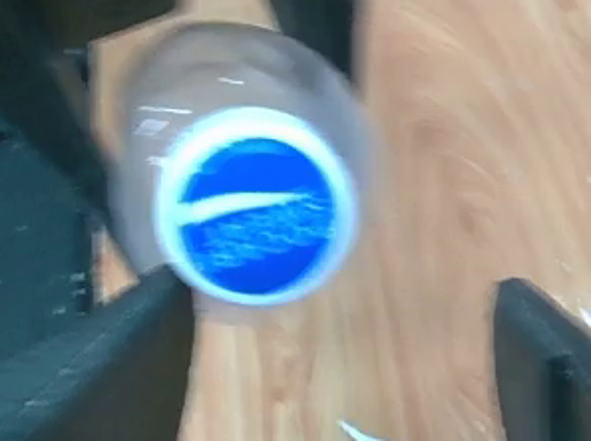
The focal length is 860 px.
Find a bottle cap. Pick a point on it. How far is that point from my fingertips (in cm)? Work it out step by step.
Where the fingertips would meet: at (341, 289), depth ≈ 14.9 cm
Bottle cap: at (257, 205), depth ≈ 12.9 cm
Ahead = object depth - fingertip depth = 12.9 - 14.9 = -2.0 cm
Right of the fingertips ≈ -1.2 cm
Down from the fingertips ≈ -1.5 cm
Total distance = sqrt(ahead^2 + right^2 + down^2) = sqrt((-2.0)^2 + (-1.2)^2 + (-1.5)^2) = 2.8 cm
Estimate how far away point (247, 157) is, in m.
0.128
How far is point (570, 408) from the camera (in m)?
0.088
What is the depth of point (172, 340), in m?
0.132
